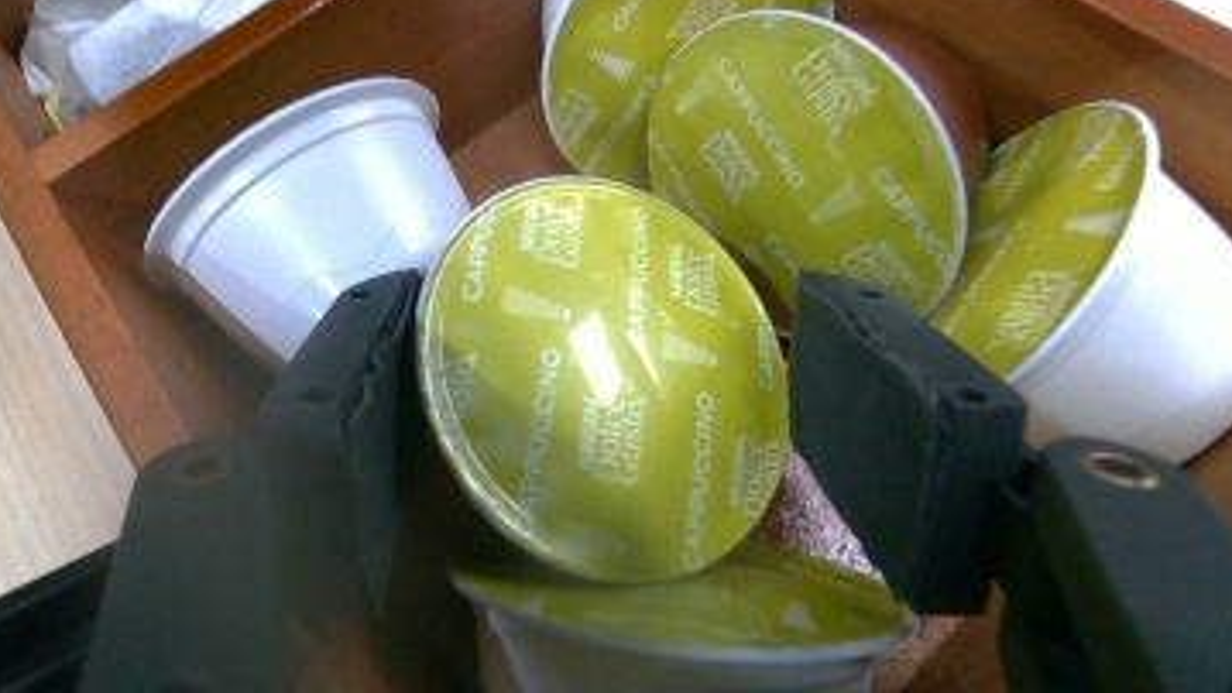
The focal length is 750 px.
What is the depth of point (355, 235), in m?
0.10
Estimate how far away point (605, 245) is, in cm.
8.7
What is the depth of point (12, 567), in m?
0.13
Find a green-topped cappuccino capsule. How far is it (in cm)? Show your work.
Position in the image: (605, 392)
Edge pixels: (510, 193), (697, 568)
Apparent size = √((697 - 510)² + (568 - 193)²) = 419 px
Real size ≈ 4.7 cm
Depth = focal length · real size / apparent size = 750 · 4.7 / 419 = 8.4 cm
